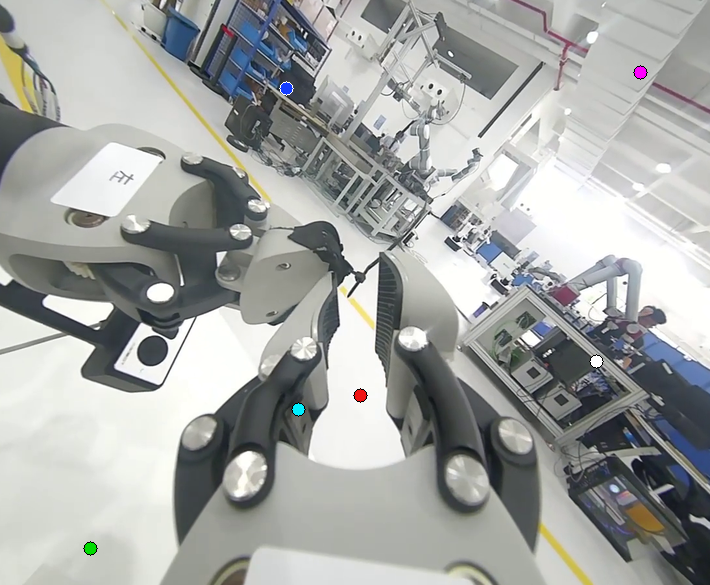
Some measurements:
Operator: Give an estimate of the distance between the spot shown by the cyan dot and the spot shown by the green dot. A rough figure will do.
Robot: 1 ft.
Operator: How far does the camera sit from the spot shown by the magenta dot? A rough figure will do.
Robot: 10 ft.
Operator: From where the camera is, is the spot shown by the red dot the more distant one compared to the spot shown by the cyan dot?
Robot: Yes.
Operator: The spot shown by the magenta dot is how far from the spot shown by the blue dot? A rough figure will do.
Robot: 14 ft.
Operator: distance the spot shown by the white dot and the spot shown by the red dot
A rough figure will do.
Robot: 8 ft.
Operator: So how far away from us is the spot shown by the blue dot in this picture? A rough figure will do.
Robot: 13 ft.
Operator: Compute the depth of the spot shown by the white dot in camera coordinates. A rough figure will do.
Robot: 9 ft.
